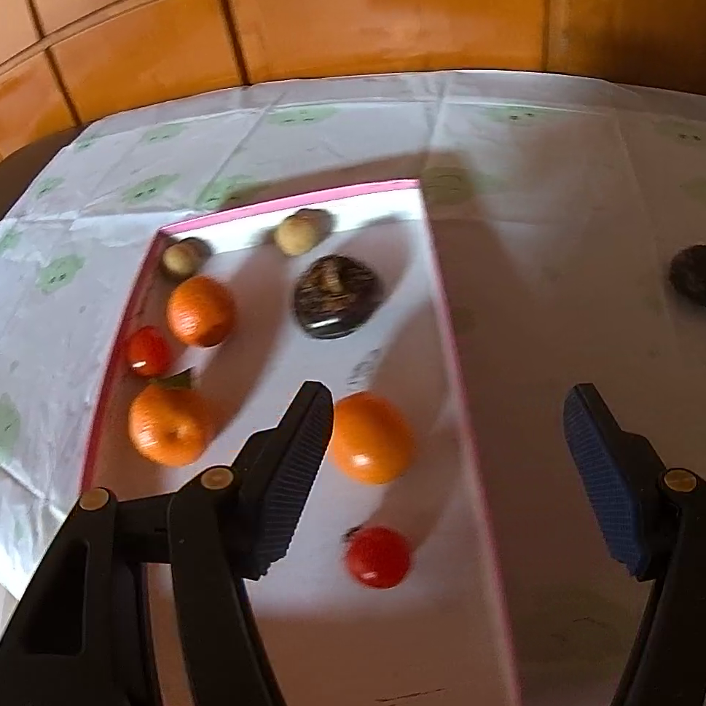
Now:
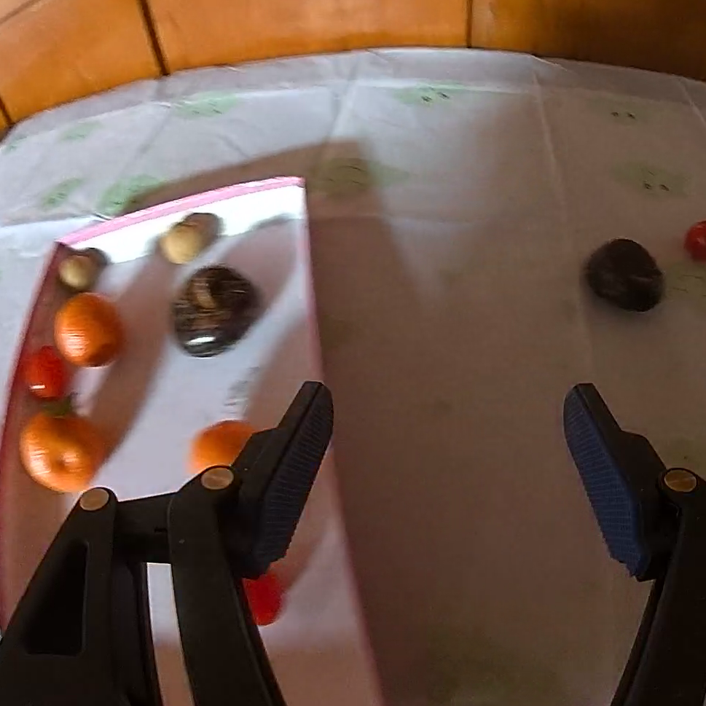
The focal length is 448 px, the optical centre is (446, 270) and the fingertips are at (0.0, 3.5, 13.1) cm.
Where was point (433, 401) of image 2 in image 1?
[546, 381]
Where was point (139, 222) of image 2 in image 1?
[248, 216]
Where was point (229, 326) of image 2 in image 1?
[355, 309]
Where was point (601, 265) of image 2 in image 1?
[684, 266]
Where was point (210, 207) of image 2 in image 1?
[323, 204]
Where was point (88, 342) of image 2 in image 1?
[200, 321]
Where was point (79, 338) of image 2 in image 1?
[191, 317]
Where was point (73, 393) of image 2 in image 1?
[186, 369]
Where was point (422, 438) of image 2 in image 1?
[540, 412]
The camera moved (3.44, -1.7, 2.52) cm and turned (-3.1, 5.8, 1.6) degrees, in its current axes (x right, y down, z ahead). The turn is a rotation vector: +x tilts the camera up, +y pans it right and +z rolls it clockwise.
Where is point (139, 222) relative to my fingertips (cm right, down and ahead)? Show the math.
Match in image 1: (248, 216)
Lens distortion: too large to triangulate
Depth ≈ 22.6 cm
Right of the camera ≈ -18.8 cm
Down from the camera ≈ -2.9 cm
Offset = (right, down, depth) - fingertips = (-18.8, -2.9, 22.6) - (0.0, 3.5, 13.1) = (-18.8, -6.4, 9.5) cm
Between the fingers? no
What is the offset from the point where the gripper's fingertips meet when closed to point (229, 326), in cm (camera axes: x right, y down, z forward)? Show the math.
Match in image 1: (355, 309)
Lens distortion: too large to triangulate
Depth ≈ 18.9 cm
Right of the camera ≈ -10.0 cm
Down from the camera ≈ 2.6 cm
Offset = (right, down, depth) - fingertips = (-10.0, 2.6, 18.9) - (0.0, 3.5, 13.1) = (-10.0, -0.9, 5.8) cm
Between the fingers? no
